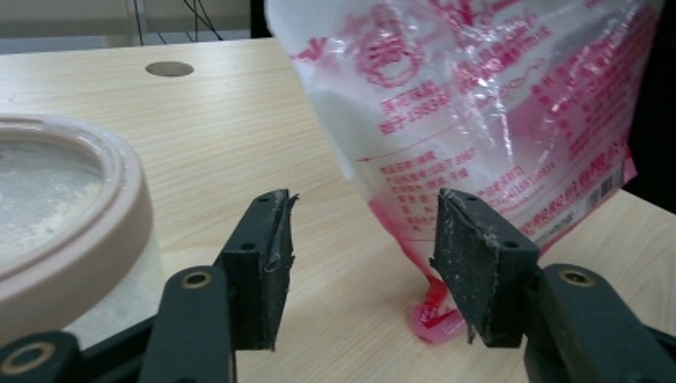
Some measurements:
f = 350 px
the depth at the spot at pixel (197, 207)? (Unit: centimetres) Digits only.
22.2

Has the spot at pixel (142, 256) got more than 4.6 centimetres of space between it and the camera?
Yes.

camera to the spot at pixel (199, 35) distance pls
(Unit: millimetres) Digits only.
1513

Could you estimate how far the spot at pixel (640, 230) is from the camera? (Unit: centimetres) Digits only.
29.1

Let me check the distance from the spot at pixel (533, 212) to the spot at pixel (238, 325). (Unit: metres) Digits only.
0.130

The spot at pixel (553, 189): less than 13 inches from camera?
Yes.

